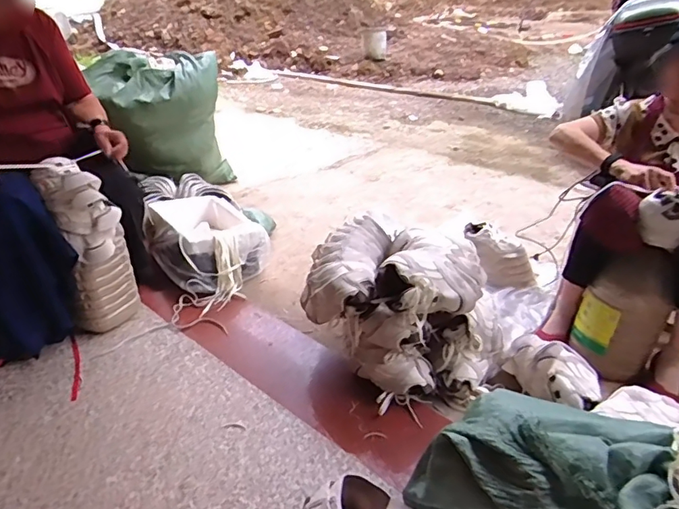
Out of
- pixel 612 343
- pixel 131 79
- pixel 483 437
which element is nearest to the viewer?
pixel 483 437

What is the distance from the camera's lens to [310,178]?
2.39 meters

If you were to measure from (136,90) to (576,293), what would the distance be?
1.79m

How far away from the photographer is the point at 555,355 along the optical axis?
1145mm

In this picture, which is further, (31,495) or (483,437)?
(31,495)

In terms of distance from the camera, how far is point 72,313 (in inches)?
50.10

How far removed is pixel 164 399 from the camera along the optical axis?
1.14m

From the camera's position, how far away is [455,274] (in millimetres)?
1064

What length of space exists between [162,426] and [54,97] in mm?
965

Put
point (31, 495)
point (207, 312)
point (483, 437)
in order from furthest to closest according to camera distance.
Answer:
point (207, 312) > point (31, 495) > point (483, 437)

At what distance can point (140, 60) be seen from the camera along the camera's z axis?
2.11 meters

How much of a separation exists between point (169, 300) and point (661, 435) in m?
1.23

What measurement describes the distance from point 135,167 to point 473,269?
161.4 cm

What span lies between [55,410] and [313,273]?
26.22 inches

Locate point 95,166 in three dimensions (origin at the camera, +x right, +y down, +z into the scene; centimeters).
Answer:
(-64.7, -23.4, 129.4)

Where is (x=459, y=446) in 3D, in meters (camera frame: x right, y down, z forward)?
(0.194, 0.309, 0.784)

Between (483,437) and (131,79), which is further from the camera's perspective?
(131,79)

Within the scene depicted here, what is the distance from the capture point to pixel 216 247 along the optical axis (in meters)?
1.47

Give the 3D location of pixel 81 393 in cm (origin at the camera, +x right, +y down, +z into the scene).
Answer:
(-61.1, 33.0, 115.5)

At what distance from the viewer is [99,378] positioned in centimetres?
119.9

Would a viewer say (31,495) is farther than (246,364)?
No

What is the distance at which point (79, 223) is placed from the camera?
1188 millimetres

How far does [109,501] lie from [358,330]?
1.980ft
